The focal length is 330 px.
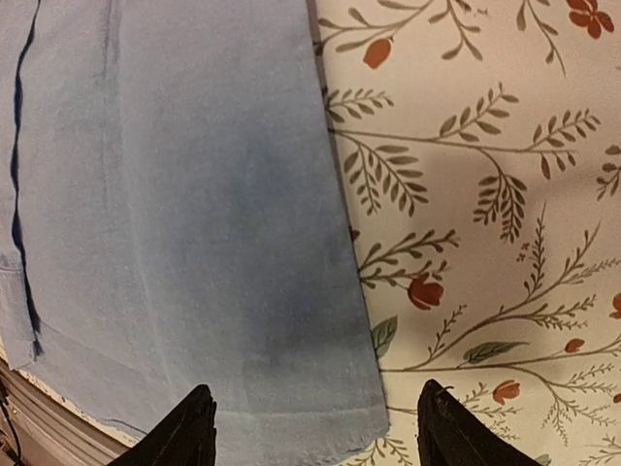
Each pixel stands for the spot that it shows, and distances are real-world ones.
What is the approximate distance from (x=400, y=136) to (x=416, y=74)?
0.02 meters

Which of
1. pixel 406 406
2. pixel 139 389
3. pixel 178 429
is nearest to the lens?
pixel 178 429

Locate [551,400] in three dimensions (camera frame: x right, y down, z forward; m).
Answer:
(0.097, 0.069, 0.098)

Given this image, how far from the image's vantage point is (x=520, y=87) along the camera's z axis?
0.08 m

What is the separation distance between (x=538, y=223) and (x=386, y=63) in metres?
0.07

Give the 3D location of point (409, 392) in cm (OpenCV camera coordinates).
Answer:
(3.8, 6.3, 11.4)

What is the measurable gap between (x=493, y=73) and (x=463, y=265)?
6.3 centimetres

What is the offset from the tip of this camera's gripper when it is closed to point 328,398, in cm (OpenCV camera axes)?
(0.5, 1.7, 3.1)

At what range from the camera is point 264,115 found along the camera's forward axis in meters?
0.11

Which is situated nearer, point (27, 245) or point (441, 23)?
point (441, 23)

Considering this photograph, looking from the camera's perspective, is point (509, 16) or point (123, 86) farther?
point (123, 86)

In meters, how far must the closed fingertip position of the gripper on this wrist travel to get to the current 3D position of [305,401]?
0.04

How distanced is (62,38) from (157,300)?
0.15 meters

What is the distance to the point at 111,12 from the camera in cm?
11.4

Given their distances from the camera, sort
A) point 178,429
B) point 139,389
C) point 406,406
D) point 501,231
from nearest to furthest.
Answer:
point 178,429, point 501,231, point 406,406, point 139,389

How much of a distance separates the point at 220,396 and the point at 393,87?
0.15 metres

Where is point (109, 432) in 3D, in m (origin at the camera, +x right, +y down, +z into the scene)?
(-0.163, 0.161, 0.196)

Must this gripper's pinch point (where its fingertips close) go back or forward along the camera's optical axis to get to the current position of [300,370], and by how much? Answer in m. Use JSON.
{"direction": "forward", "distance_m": 0.032}

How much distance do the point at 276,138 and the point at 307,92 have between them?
1.9 cm

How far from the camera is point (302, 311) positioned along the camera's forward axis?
0.12 meters

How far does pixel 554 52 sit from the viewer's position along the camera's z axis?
0.08 metres

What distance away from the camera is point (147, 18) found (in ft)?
0.37

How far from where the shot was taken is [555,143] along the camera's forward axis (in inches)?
3.26

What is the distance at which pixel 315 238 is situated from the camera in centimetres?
11.1

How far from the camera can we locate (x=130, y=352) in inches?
6.08

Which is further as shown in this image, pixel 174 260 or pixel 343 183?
pixel 174 260

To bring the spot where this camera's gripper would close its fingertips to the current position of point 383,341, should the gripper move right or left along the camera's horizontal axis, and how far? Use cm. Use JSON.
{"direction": "right", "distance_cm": 2.4}
